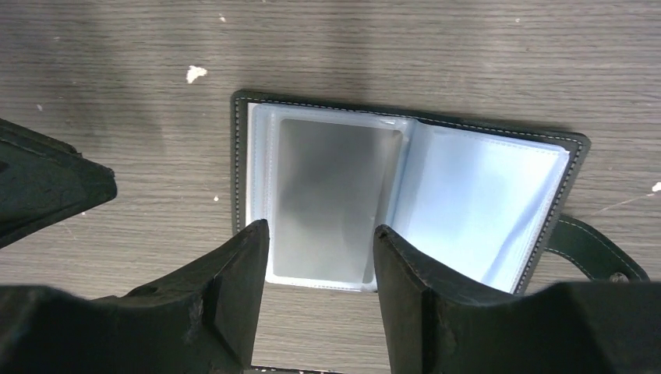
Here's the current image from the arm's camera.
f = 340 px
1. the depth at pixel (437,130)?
0.149 m
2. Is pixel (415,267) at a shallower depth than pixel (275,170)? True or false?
True
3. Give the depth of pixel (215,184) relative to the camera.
0.174 m
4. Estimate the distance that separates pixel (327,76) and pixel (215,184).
0.079 m
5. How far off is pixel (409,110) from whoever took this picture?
0.152 m
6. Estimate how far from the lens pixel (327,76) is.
0.148 m
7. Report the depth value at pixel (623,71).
0.139 m
